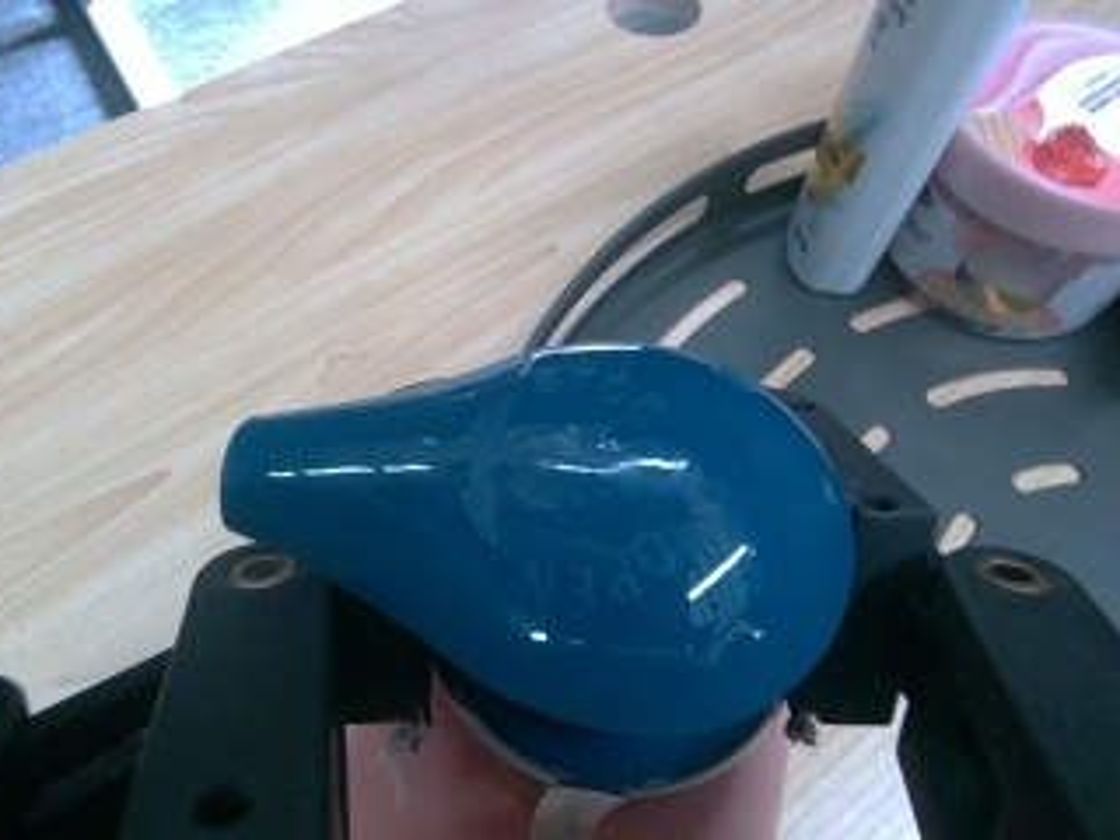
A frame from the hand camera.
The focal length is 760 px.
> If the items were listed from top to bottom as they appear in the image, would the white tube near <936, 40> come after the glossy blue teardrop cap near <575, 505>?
No
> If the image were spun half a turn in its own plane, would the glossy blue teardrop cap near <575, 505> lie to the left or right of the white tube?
Right
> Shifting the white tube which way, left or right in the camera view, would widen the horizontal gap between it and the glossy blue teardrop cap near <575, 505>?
Right
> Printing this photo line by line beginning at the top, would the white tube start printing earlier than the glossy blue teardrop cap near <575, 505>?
Yes
